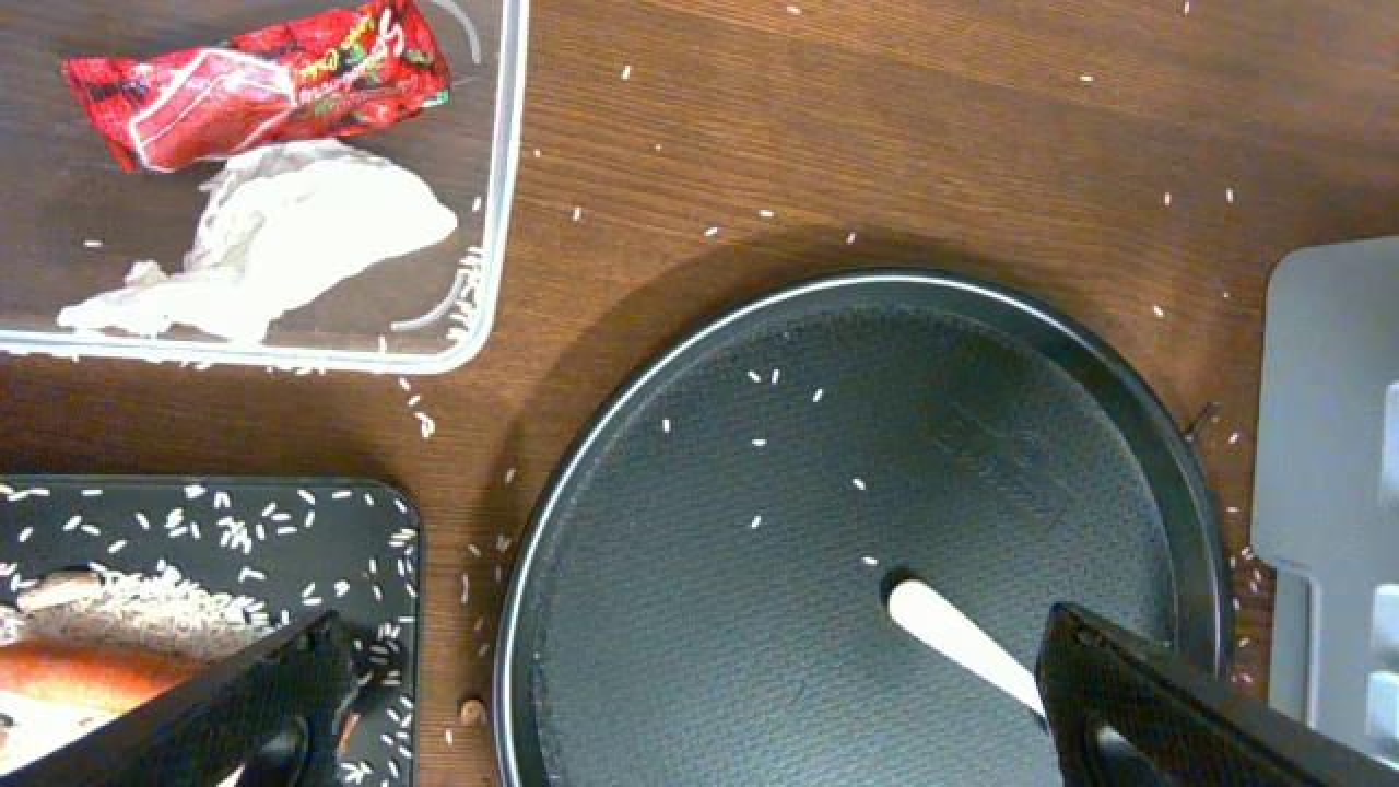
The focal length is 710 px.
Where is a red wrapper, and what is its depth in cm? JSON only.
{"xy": [333, 75], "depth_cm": 28.3}
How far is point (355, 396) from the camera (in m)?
0.30
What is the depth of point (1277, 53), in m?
0.40
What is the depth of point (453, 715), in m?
0.30
